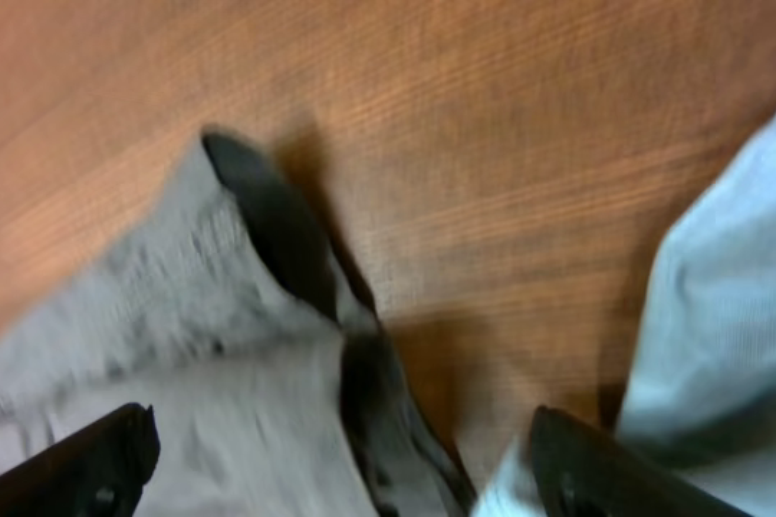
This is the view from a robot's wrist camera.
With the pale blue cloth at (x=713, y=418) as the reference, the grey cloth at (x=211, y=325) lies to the left in the picture.
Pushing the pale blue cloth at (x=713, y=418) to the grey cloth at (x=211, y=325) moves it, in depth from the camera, farther
